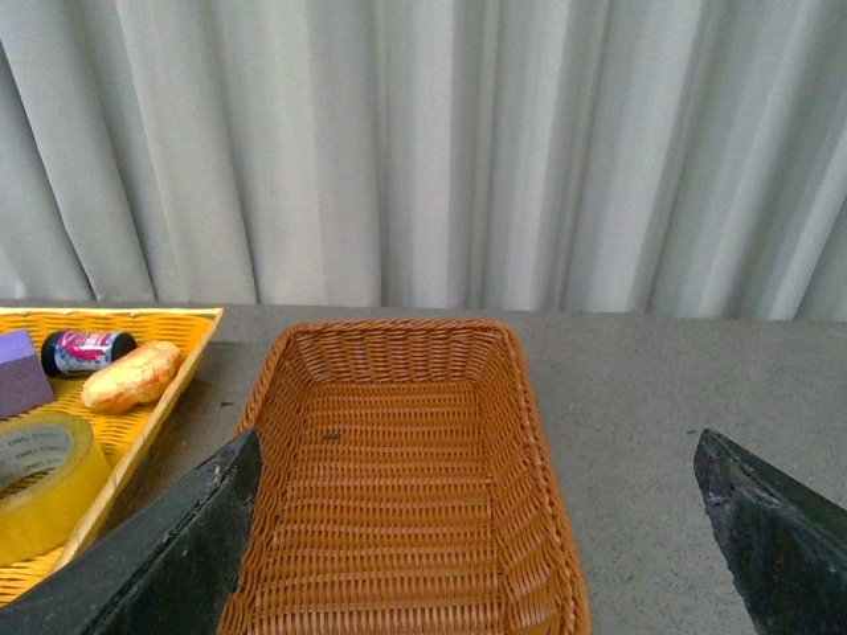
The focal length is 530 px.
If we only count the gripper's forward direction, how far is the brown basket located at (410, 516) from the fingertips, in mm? 203 mm
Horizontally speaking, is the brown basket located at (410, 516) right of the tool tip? no
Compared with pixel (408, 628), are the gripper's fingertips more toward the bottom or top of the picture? top
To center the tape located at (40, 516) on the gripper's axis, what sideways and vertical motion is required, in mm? left by 281 mm; down by 234 mm
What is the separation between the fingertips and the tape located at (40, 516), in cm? 40.5 cm
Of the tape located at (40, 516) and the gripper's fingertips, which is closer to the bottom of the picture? the tape located at (40, 516)
